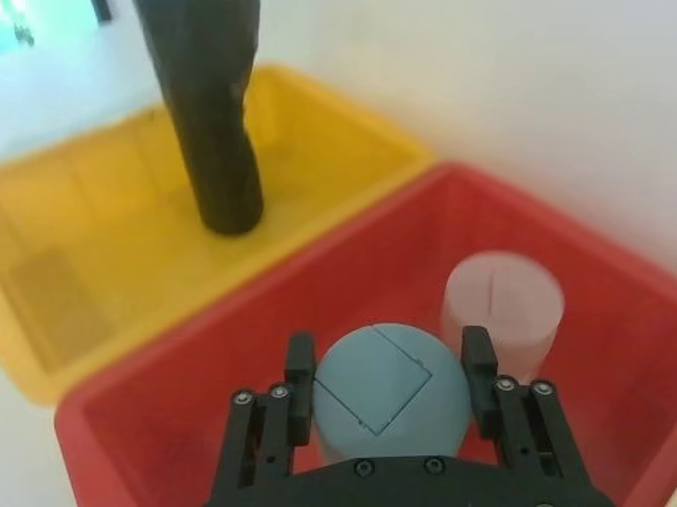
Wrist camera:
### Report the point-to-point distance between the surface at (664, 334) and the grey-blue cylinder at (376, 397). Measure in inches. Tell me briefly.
7.3in or so.

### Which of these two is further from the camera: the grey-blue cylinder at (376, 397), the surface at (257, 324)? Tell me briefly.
The surface at (257, 324), I'd say.

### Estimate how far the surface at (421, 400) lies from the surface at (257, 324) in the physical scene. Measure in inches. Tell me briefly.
About 5.3in.

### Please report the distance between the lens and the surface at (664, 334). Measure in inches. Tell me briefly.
10.1in or so.

